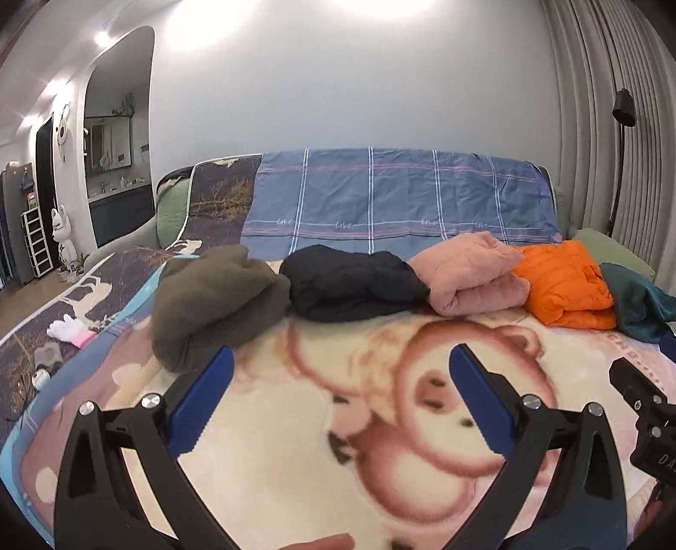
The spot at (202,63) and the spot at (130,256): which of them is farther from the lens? The spot at (202,63) is the farther one.
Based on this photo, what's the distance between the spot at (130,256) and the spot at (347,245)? That's roughly 842 mm.
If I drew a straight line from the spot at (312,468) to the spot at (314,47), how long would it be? 1683 mm
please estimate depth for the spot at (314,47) Maybe 1050 mm.
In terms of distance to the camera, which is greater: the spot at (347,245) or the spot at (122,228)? The more distant is the spot at (122,228).
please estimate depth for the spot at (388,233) The camera is 1076 mm from the spot at (388,233).
